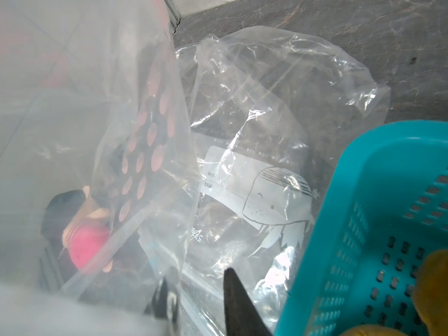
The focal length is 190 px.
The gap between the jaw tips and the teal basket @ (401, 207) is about 17.2 cm.
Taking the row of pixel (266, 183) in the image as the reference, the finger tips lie below it.
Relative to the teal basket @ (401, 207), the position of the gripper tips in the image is lower.
